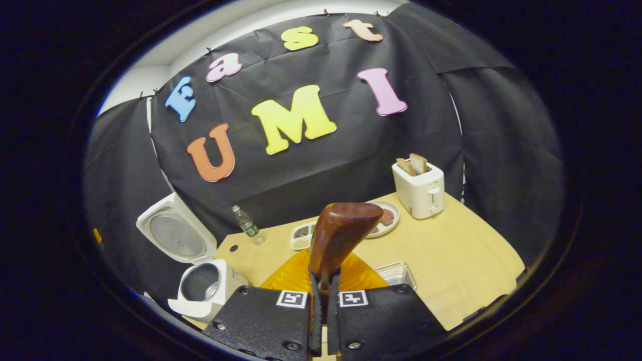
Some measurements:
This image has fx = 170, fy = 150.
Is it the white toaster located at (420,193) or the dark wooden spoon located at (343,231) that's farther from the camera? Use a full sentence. Of the white toaster located at (420,193) and the dark wooden spoon located at (343,231), the camera is farther from the white toaster.
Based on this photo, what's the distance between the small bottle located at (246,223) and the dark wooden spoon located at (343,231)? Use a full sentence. The small bottle located at (246,223) and the dark wooden spoon located at (343,231) are 63.0 centimetres apart.
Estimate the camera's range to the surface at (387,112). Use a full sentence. The distance from the camera to the surface at (387,112) comes out to 66.9 centimetres.
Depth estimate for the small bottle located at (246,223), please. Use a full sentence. The small bottle located at (246,223) has a depth from the camera of 59.1 centimetres.
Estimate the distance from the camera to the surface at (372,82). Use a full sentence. The surface at (372,82) is at a depth of 62.3 centimetres.
